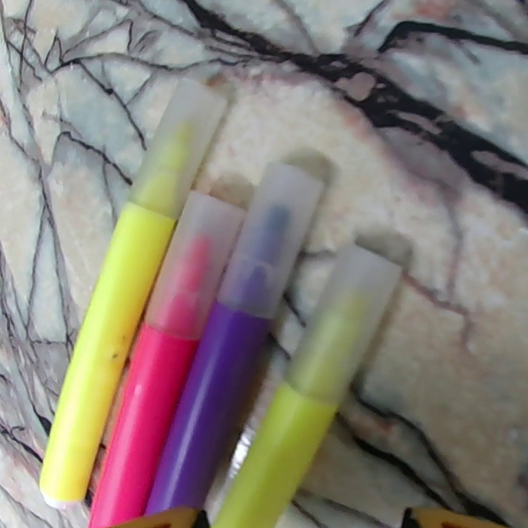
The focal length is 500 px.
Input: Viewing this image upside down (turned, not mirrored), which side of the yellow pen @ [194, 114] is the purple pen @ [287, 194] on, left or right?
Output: left
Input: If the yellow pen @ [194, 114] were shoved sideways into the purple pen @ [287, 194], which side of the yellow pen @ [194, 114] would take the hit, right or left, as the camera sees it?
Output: right
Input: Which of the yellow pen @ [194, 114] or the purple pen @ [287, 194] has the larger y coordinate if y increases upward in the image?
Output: the yellow pen
